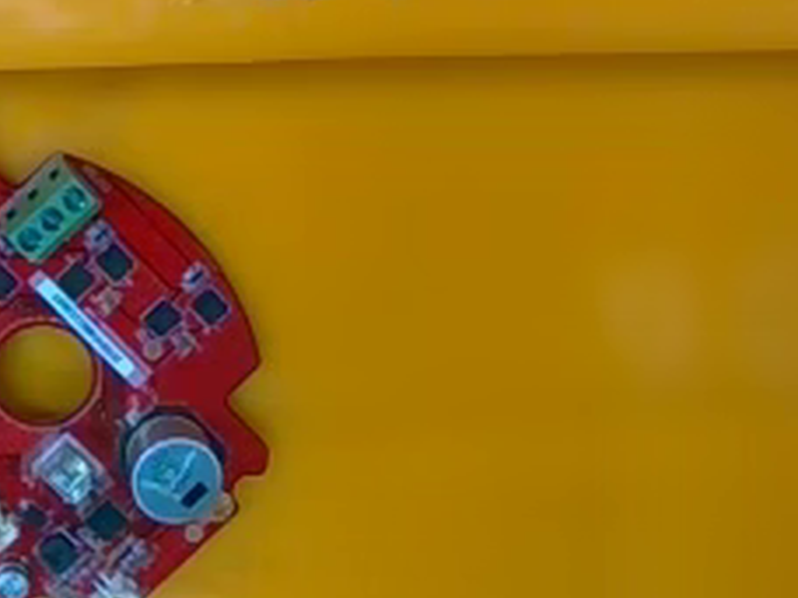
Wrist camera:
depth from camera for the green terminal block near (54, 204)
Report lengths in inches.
9.3 inches

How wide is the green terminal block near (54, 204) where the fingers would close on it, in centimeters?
1.6 centimeters

